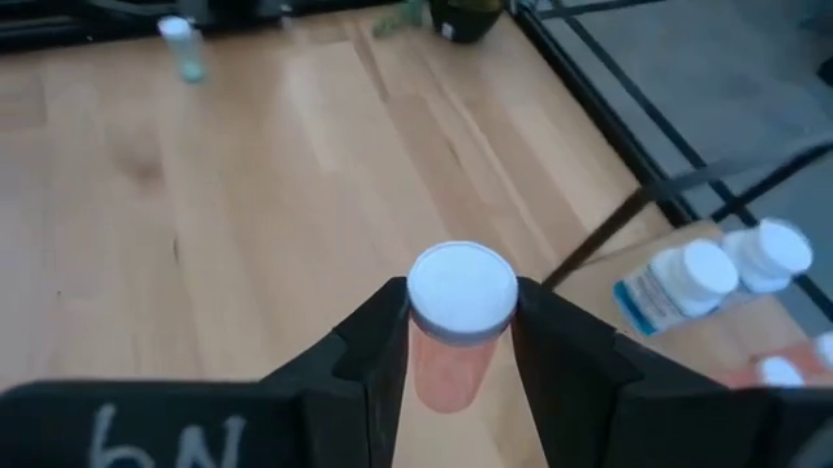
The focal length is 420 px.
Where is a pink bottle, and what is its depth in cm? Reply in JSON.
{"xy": [461, 277], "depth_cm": 10.2}
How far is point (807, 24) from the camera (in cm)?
244.0
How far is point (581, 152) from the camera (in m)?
0.494
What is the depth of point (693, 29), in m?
2.267
